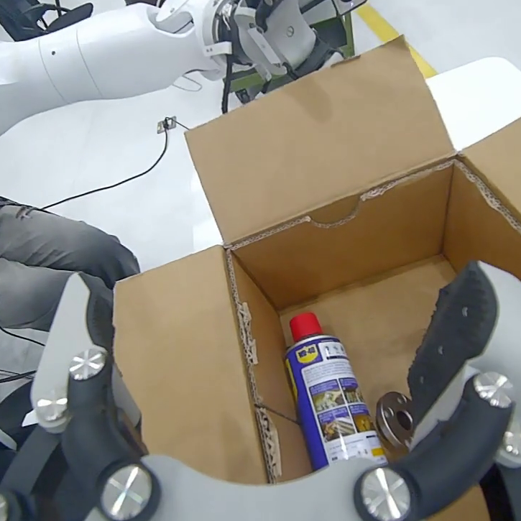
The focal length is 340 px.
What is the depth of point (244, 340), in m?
0.28
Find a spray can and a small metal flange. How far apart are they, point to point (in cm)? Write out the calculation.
Spray can: at (327, 394), depth ≈ 31.7 cm
Small metal flange: at (394, 420), depth ≈ 31.9 cm
Gap in the image plane ≈ 6.9 cm
Depth gap = 31.9 - 31.7 = 0.2 cm
Total distance = √(gap in the image plane² + depth gap²) = √(6.9² + 0.2²) = 6.9 cm
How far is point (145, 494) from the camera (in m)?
0.06
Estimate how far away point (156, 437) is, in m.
0.25
